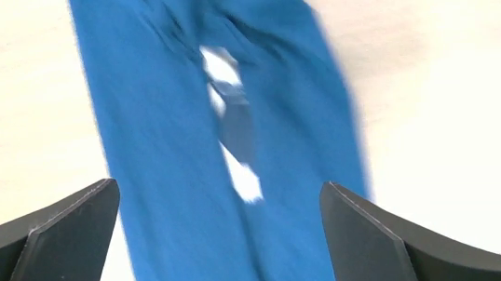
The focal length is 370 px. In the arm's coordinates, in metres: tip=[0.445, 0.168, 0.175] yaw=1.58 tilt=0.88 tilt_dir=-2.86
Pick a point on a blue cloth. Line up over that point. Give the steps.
Blue cloth: at (235, 274)
Spot straight below the gripper: (277, 162)
Offset right in the picture ~ -0.036 m
Offset up in the picture ~ -0.098 m
Picture right, in the arm's axes = (cos(yaw), sin(yaw)) = (cos(1.58), sin(1.58)) = (-0.009, 1.000)
Picture up, in the arm's axes = (-sin(yaw), cos(yaw)) = (-1.000, -0.009)
Move = offset right * picture right + offset up * picture up = -0.036 * (-0.009, 1.000) + (-0.098) * (-1.000, -0.009) = (0.098, -0.035) m
New position = tip + move = (0.445, 0.168) + (0.098, -0.035) = (0.543, 0.133) m
Length of the move = sqrt(0.098**2 + (-0.035)**2) = 0.104 m
Lined up already (within 0.02 m)? 0.104 >= 0.02, so no
